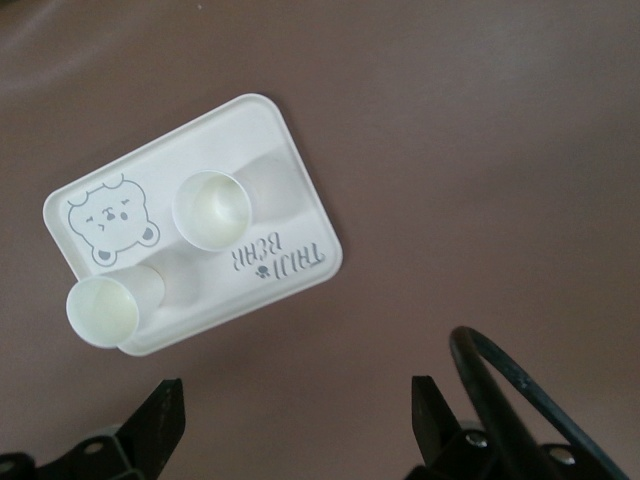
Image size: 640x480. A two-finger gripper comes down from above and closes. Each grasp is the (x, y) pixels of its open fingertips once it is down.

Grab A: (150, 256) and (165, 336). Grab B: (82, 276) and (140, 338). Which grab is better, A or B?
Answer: B

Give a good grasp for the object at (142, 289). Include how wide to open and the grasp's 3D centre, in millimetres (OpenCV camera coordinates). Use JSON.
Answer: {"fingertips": [[93, 266], [142, 337]], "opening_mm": 90, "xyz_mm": [-213, 64, 402]}

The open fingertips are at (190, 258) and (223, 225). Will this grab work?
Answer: Yes

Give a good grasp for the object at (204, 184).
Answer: [[201, 166], [214, 253]]

